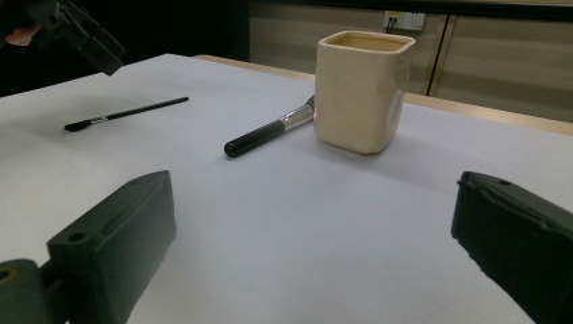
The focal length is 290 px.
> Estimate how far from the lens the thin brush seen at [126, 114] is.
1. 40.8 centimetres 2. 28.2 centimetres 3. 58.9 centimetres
1. 40.8 centimetres
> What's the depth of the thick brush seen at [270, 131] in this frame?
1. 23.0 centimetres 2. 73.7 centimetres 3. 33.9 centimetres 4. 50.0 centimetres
3. 33.9 centimetres
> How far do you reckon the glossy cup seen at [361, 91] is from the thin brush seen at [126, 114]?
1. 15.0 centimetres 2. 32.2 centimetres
2. 32.2 centimetres
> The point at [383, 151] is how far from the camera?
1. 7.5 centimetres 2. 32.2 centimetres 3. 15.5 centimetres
2. 32.2 centimetres
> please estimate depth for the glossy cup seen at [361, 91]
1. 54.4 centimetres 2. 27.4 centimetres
2. 27.4 centimetres
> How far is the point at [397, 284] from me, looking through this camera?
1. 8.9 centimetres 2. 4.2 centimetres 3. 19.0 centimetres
3. 19.0 centimetres
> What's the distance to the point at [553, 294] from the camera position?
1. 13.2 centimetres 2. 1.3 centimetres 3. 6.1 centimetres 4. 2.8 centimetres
3. 6.1 centimetres
